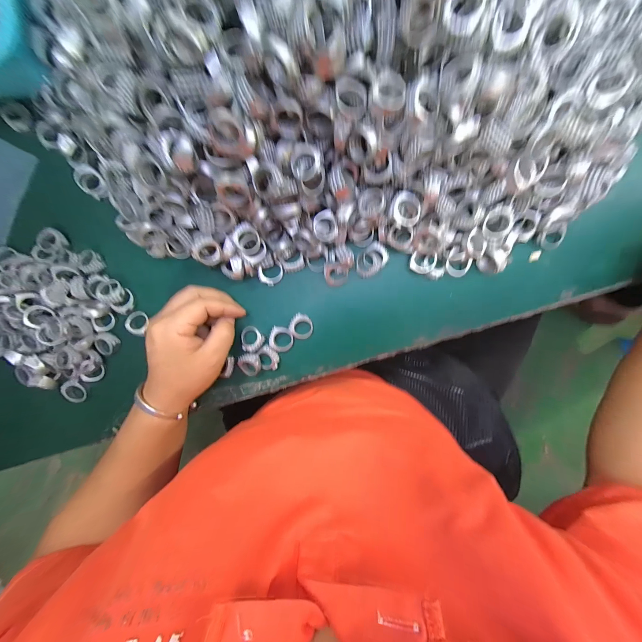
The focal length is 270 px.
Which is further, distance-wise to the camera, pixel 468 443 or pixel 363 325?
pixel 468 443

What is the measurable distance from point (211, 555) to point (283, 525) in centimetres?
4.4

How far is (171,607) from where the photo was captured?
0.144m

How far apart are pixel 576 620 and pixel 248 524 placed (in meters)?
0.174

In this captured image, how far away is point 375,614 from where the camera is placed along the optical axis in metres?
0.127

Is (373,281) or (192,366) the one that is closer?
(192,366)

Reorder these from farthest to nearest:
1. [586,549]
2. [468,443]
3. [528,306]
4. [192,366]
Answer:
[468,443], [528,306], [192,366], [586,549]

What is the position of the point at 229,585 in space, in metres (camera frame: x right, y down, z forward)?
(-0.051, 0.147, 0.152)

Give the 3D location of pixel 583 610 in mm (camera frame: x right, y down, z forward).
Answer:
(127, 140, 132)

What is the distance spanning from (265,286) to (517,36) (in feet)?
0.830

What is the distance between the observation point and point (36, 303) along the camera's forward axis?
0.285 meters

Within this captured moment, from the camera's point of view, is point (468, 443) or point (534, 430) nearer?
point (468, 443)

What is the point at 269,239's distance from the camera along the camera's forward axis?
264mm

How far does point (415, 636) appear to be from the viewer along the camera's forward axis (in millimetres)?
118

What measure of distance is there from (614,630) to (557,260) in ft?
0.841

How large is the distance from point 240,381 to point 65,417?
1.118 ft

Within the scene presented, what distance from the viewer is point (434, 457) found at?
0.207 metres

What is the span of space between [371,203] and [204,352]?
0.193 metres

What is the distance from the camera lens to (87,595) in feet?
0.516

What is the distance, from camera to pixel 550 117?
0.643 ft

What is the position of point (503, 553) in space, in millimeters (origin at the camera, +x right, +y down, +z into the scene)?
(100, 127, 149)

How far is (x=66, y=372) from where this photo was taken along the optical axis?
0.301 m

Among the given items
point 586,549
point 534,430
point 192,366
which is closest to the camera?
point 586,549
